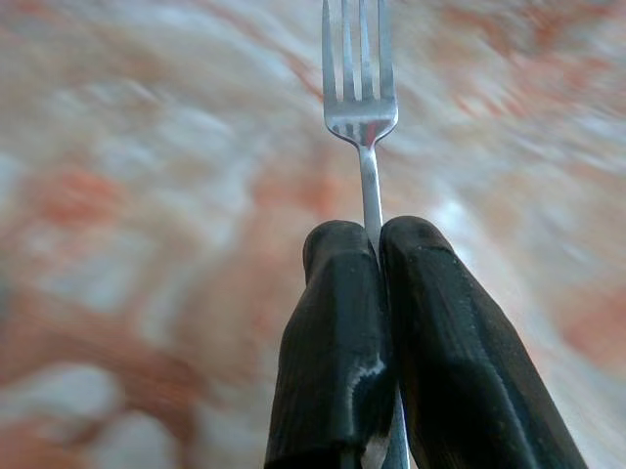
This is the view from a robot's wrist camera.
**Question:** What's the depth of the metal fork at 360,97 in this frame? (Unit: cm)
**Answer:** 13.2 cm

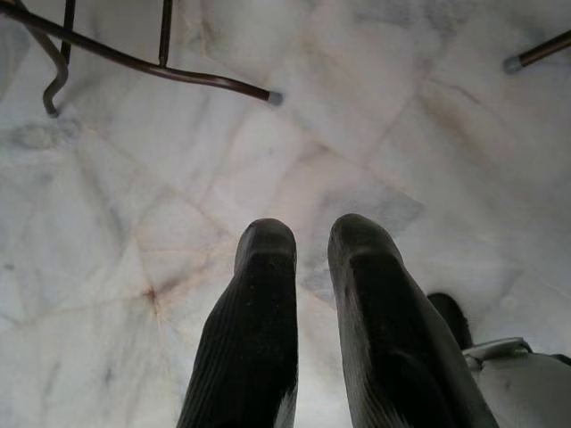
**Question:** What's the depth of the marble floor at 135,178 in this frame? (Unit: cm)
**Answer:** 82.6 cm

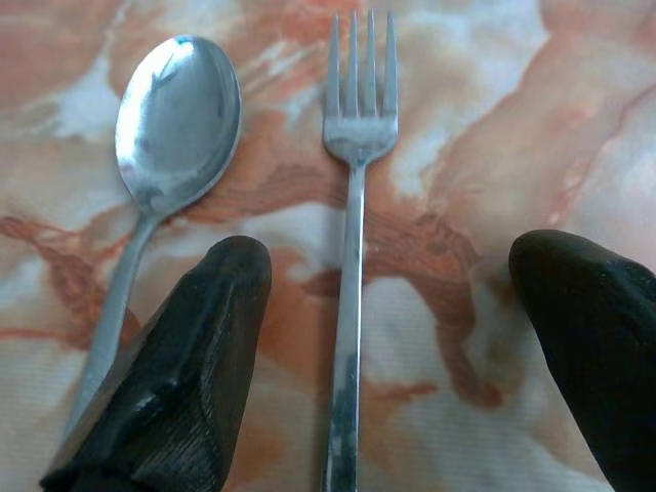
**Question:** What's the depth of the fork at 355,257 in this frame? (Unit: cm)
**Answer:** 10.6 cm

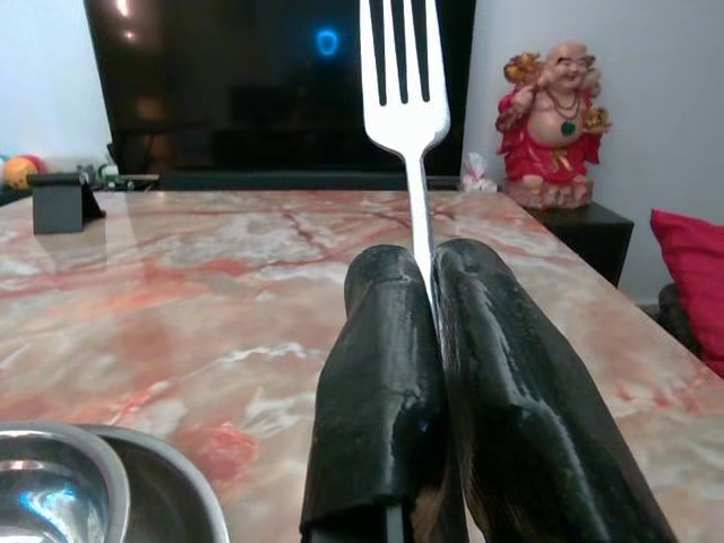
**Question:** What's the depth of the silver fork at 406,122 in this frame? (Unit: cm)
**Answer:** 11.7 cm

